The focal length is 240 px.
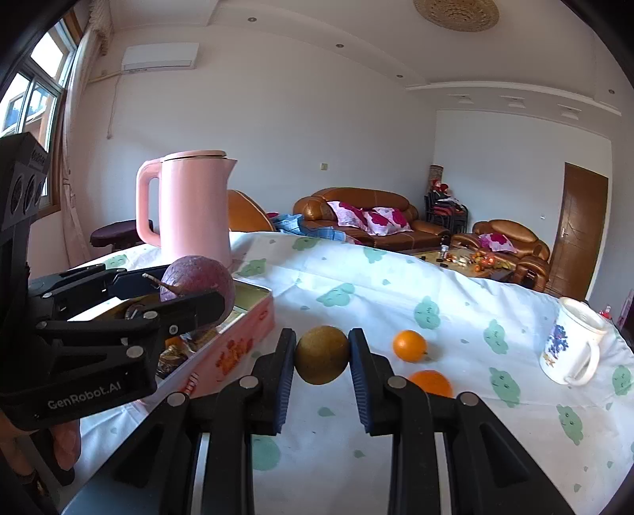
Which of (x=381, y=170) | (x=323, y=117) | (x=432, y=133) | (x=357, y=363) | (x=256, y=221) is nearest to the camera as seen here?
(x=357, y=363)

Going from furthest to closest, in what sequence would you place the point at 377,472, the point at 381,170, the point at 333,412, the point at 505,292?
the point at 381,170
the point at 505,292
the point at 333,412
the point at 377,472

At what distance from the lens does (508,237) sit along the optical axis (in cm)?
272.8

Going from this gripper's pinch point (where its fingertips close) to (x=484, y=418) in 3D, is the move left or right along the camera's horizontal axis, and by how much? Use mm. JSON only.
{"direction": "right", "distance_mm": 47}

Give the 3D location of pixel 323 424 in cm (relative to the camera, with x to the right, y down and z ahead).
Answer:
(0.3, 12.4, 17.2)

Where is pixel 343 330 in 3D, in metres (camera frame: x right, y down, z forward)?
(0.030, 0.074, 0.304)

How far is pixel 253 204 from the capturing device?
140.0 cm

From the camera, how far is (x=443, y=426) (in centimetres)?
5.7

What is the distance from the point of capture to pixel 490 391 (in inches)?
7.64

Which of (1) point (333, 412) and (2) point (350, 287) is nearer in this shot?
(1) point (333, 412)

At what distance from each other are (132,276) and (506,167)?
14.921ft

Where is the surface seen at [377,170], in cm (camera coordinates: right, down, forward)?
(85.4, -152.6, 332.1)

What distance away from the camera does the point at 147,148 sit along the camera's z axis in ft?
5.458

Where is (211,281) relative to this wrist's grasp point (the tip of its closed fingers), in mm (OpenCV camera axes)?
(-65, -31, 5)

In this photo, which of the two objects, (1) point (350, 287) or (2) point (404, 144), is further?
(2) point (404, 144)

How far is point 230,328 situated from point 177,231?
0.806 ft

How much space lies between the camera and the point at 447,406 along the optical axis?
6.3cm

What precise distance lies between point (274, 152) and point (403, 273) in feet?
8.289

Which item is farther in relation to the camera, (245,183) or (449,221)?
(449,221)

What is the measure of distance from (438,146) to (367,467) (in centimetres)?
503.5

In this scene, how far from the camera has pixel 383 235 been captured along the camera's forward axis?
2589mm

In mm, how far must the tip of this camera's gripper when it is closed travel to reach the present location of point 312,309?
219

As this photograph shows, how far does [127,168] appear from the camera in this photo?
1.612 meters

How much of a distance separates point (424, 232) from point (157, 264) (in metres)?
3.212

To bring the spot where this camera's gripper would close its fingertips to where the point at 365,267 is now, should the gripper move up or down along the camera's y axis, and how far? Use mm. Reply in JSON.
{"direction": "up", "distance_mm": 45}

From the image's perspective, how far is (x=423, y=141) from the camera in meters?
3.690

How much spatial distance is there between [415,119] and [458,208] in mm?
1738
